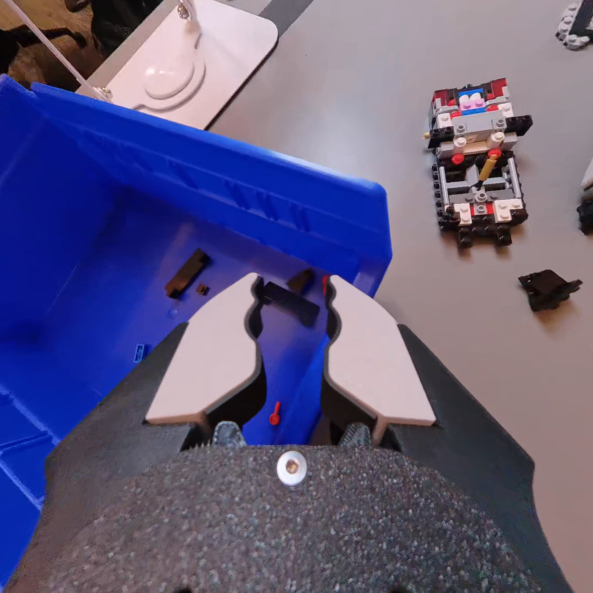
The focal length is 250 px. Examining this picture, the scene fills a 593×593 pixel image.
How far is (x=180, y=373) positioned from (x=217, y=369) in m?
0.01

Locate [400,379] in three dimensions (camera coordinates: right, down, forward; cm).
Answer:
(3.0, 2.4, 7.2)

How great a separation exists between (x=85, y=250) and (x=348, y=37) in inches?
13.58

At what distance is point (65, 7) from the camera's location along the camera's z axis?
170.4cm

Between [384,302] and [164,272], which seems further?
[164,272]

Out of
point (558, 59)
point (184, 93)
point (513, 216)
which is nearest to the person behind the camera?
point (513, 216)

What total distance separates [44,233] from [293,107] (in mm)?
260

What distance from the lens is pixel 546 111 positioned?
0.635ft

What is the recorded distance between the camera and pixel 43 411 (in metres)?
0.18

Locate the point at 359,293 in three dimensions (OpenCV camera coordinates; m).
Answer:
(0.028, -0.001, 0.111)

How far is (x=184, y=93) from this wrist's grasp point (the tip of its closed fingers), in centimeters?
27.4

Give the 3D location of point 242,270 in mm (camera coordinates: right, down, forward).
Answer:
(-47, -23, 218)

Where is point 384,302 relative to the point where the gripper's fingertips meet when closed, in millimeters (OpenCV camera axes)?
(68, 14, 46)

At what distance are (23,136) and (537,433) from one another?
0.41 meters

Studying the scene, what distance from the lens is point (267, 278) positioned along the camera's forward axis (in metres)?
0.21

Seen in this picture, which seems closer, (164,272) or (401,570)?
(401,570)

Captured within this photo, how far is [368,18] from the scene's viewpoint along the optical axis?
0.25 metres

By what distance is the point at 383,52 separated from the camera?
0.24m

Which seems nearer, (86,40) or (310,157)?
(310,157)

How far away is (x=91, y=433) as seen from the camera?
57mm

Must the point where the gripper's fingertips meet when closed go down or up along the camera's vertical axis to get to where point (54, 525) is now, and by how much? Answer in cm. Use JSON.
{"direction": "down", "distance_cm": 5.0}

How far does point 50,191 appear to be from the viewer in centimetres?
21.5

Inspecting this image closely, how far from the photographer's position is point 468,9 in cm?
22.8

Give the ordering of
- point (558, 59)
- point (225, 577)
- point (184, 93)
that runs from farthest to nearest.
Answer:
point (184, 93) → point (558, 59) → point (225, 577)

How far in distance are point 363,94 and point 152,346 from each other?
300mm

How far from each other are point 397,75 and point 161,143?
0.22 m

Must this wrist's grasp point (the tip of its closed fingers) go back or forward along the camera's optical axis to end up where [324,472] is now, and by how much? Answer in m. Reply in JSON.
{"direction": "back", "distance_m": 0.095}
